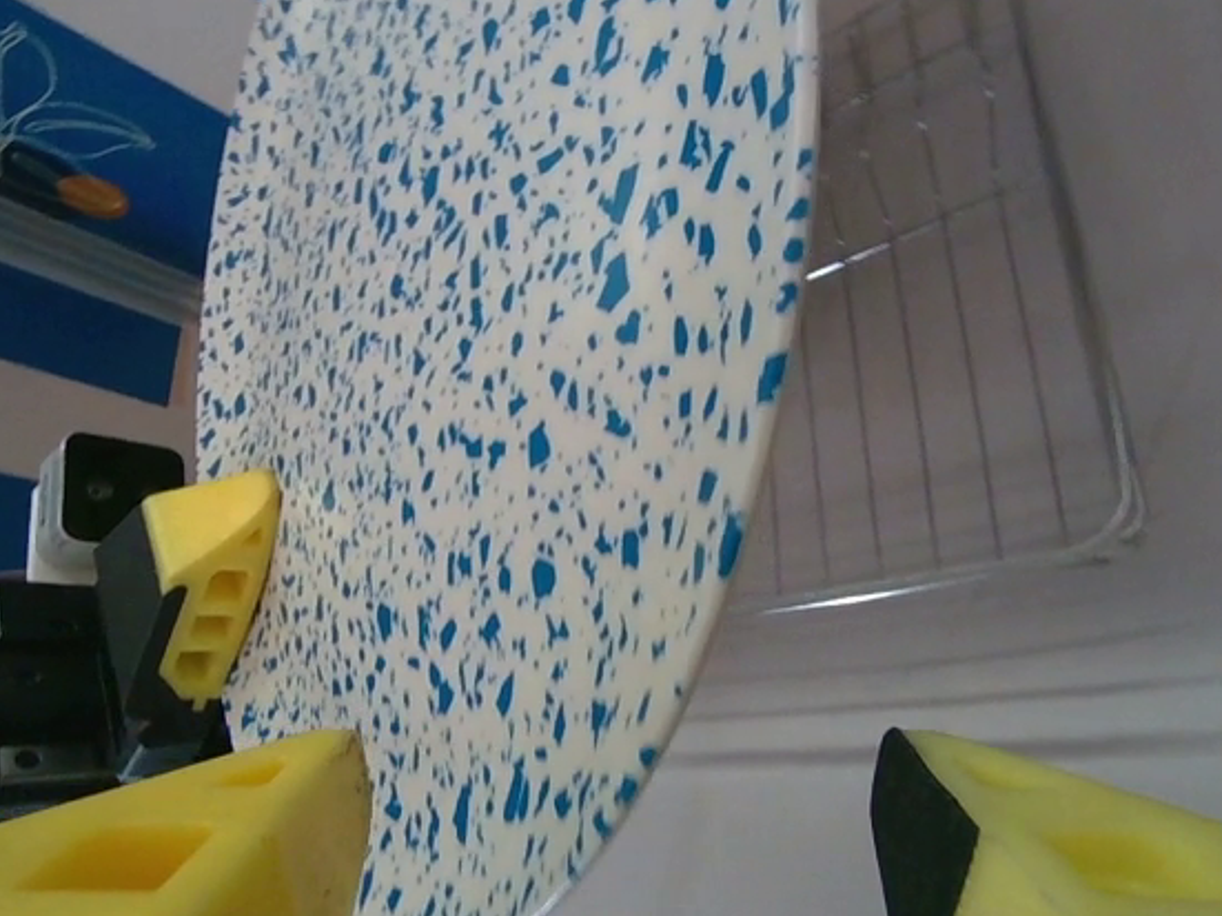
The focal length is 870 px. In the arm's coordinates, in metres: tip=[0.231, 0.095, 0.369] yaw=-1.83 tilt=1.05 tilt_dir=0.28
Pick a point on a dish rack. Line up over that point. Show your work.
Dish rack: pixel (954, 446)
Spot straight below the gripper: (666, 776)
Gap right in the image ~ -0.078 m, ignoring height (the point only appears right of the landing spot because of the viewpoint)
Gap up in the image ~ 0.166 m
Image right, in the arm's axes = (cos(yaw), sin(yaw)) = (cos(-1.83), sin(-1.83)) = (-0.256, -0.967)
Image up, in the arm's axes = (-sin(yaw), cos(yaw)) = (0.967, -0.256)
Move = gap right * image right + gap up * image up = -0.078 * (-0.256, -0.967) + 0.166 * (0.967, -0.256) = (0.180, 0.033) m
Goal = tip + move = (0.231, 0.095) + (0.180, 0.033) = (0.411, 0.128) m
Distance to move = sqrt(0.180**2 + 0.033**2) = 0.183 m
Lined up to begin with (within 0.02 m)? 0.183 >= 0.02, so no
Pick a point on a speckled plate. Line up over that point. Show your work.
Speckled plate: pixel (511, 225)
Spot straight below the gripper: (666, 776)
Gap right in the image ~ -0.027 m
Gap up in the image ~ 0.085 m
Image right, in the arm's axes = (cos(yaw), sin(yaw)) = (cos(-1.83), sin(-1.83)) = (-0.256, -0.967)
Image up, in the arm's axes = (-sin(yaw), cos(yaw)) = (0.967, -0.256)
Move = gap right * image right + gap up * image up = -0.027 * (-0.256, -0.967) + 0.085 * (0.967, -0.256) = (0.089, 0.004) m
Goal = tip + move = (0.231, 0.095) + (0.089, 0.004) = (0.320, 0.099) m
Distance to move = sqrt(0.089**2 + 0.004**2) = 0.089 m
Lined up to begin with (within 0.02 m)? 0.089 >= 0.02, so no
